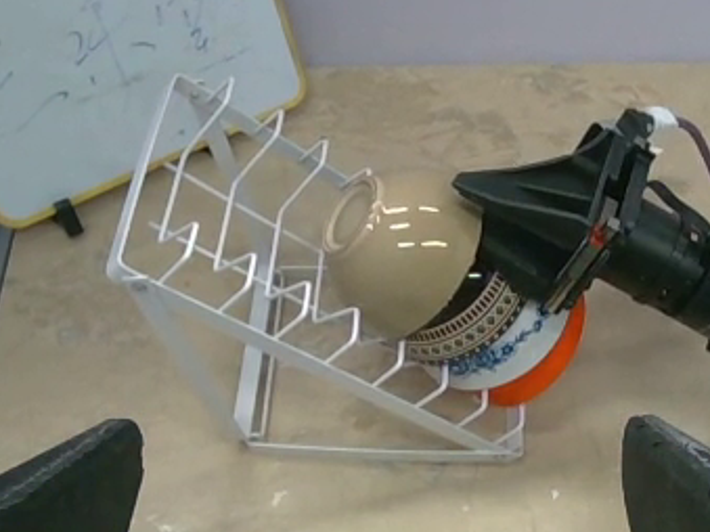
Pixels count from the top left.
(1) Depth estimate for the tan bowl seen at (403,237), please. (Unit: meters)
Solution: Approximately 0.474 meters
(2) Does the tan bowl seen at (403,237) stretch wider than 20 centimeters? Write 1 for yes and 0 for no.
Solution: 0
